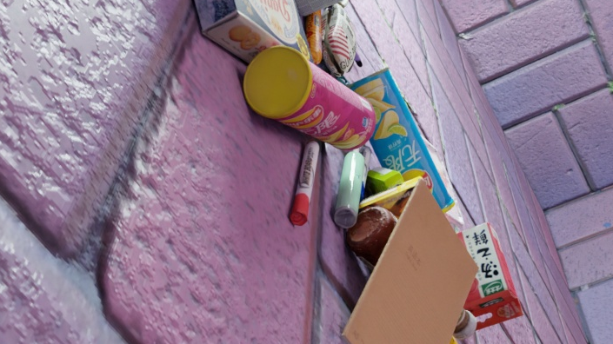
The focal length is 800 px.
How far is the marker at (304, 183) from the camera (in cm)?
80.8
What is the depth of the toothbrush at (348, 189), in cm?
95.8
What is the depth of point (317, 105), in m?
0.82
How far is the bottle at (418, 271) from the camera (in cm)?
90.4
